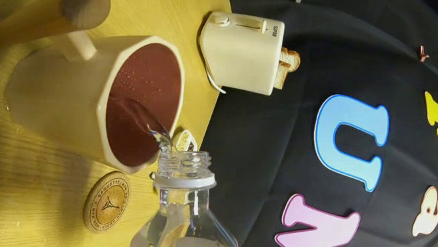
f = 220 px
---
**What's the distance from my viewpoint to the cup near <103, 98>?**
0.089 m.

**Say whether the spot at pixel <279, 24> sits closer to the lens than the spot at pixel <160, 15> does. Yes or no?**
No.

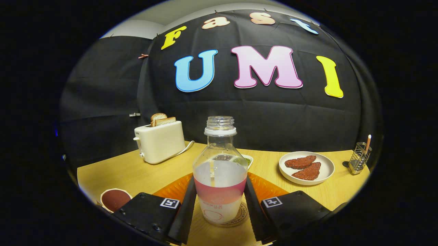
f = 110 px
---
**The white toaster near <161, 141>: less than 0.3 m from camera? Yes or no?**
No.

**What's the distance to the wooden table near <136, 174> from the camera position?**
0.287 m.

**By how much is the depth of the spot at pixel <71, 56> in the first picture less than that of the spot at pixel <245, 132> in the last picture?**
0.436 m.

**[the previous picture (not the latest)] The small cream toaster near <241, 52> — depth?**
0.394 m.

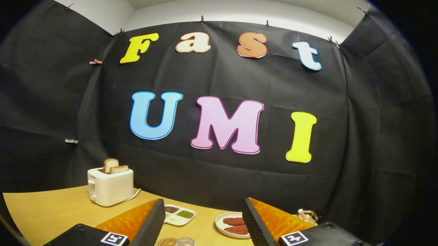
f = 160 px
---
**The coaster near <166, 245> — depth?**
0.294 m.

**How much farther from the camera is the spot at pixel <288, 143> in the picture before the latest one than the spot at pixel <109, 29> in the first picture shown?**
0.239 m.

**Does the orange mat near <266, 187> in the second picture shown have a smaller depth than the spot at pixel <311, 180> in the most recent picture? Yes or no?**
Yes.

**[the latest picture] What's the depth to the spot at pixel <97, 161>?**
0.811 m.

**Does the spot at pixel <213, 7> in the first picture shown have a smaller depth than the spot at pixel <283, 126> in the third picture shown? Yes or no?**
Yes.

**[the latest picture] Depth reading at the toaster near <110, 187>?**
0.470 m.

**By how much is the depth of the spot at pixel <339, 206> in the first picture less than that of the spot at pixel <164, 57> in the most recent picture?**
0.354 m.

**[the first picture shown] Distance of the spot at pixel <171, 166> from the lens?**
0.100 m.

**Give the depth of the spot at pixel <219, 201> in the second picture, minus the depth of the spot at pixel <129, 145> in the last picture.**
-0.712 m.

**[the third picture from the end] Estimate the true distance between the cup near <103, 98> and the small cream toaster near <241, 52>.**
0.349 m.

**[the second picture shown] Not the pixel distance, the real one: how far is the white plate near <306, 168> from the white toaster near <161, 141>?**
0.508 m.

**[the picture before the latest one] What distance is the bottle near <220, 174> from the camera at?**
0.096 m.

